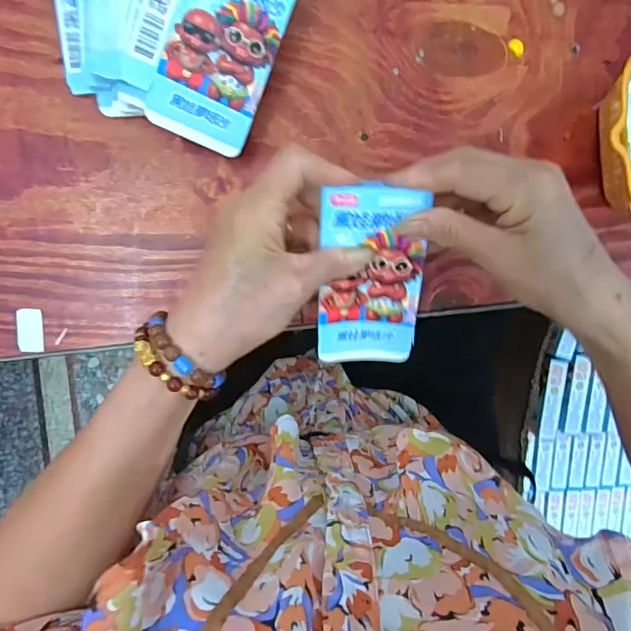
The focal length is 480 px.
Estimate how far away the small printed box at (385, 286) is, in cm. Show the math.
Opposite edges: (374, 181), (372, 361)
Real size ≈ 11.4 cm
Apparent size = √((374 - 372)² + (361 - 181)²) = 180 px
Depth = focal length · real size / apparent size = 480 · 11.4 / 180 = 30.4 cm
